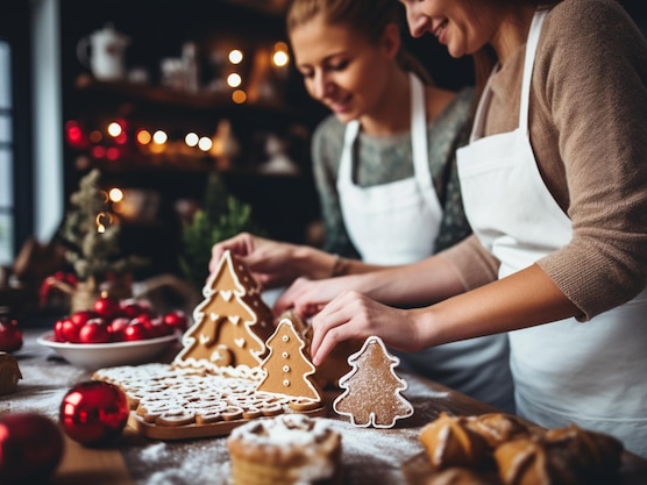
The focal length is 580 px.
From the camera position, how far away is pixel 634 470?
699 mm

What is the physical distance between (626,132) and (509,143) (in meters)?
0.30

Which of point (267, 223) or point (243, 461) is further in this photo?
point (267, 223)

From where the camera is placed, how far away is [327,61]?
1.77 m

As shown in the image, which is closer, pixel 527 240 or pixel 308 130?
pixel 527 240

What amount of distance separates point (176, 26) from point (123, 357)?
3039 mm

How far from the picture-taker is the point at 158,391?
1002mm

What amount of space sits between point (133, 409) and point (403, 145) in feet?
4.26

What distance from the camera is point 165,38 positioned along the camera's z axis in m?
3.69

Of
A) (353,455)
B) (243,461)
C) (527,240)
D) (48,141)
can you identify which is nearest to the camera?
(243,461)

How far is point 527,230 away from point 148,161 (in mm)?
2724

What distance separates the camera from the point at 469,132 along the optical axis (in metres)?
1.53

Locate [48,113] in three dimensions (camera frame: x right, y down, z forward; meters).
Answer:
(-1.57, -0.73, 3.28)

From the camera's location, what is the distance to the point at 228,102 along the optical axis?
3828mm

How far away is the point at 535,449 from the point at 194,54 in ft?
11.4

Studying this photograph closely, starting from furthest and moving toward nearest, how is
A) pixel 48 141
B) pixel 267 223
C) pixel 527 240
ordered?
pixel 267 223 > pixel 48 141 > pixel 527 240

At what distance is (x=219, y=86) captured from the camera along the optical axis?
3.73 metres

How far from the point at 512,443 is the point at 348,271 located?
96 centimetres

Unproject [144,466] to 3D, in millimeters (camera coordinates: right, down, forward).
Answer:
(-223, 281, 724)

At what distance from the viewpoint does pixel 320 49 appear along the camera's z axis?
5.74 feet

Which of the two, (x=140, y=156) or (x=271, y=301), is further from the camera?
(x=140, y=156)

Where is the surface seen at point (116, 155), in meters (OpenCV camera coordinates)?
(-1.19, -0.50, 3.34)

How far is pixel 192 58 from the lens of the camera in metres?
3.63
